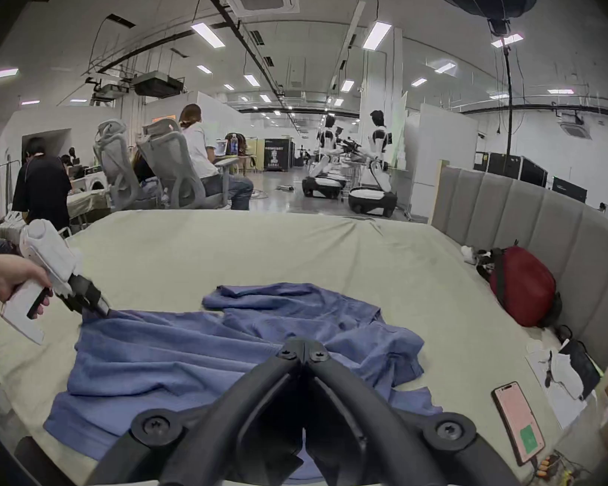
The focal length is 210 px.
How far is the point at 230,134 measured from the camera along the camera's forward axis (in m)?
1.881

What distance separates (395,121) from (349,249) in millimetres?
3630

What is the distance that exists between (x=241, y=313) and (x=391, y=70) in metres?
6.658

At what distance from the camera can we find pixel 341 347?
0.987 ft

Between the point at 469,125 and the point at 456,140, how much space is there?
354mm

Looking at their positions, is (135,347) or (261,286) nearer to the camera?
(135,347)

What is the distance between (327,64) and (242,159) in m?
6.434

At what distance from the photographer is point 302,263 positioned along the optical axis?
1.956ft

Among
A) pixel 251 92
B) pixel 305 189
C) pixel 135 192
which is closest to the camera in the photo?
pixel 135 192

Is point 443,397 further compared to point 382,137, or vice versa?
point 382,137

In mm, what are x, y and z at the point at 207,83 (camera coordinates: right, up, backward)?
(-3400, 5609, -5602)

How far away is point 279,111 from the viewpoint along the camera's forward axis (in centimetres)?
666.3

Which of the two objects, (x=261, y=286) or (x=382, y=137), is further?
(x=382, y=137)

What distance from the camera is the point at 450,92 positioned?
4.924 meters

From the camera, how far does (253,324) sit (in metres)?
0.349

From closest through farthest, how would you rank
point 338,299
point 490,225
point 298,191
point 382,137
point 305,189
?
point 338,299, point 490,225, point 382,137, point 305,189, point 298,191

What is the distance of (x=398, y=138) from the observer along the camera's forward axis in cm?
300.4

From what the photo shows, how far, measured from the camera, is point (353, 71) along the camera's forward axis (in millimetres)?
5122

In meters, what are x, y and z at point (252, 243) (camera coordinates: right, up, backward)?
(-0.171, -0.003, -0.693)

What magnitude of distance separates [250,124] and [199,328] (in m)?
8.128

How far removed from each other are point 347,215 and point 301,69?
6.484 metres

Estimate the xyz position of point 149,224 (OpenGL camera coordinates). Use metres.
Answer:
(-0.736, 0.091, -0.833)

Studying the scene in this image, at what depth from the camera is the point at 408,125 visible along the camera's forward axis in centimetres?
293.0
